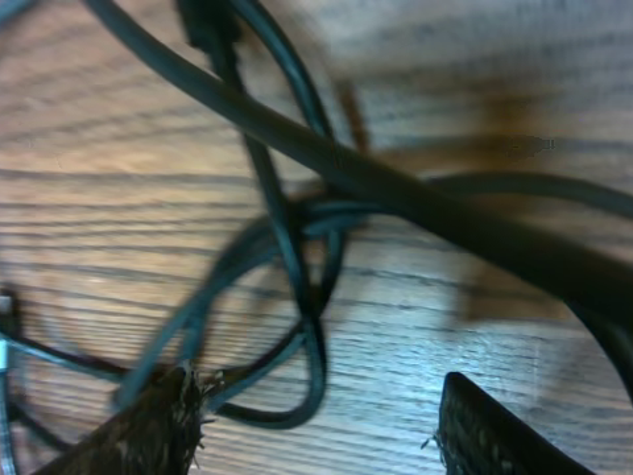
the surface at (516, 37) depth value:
85 millimetres
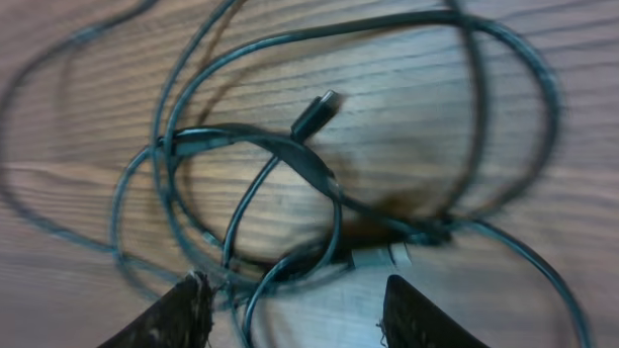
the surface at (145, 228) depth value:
219 millimetres
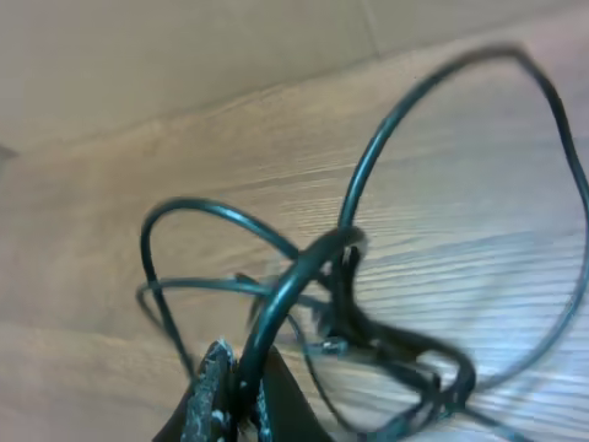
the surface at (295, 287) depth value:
89 millimetres
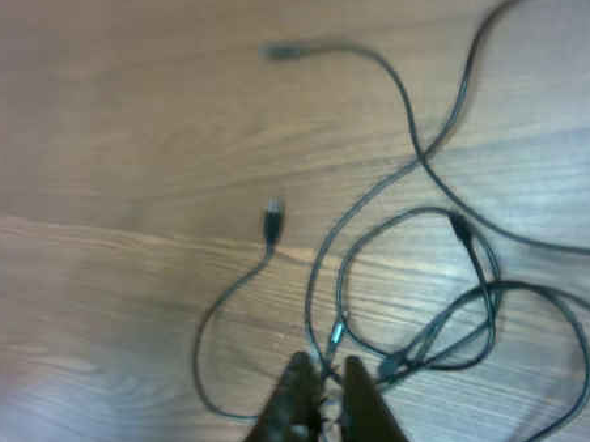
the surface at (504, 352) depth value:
309 millimetres
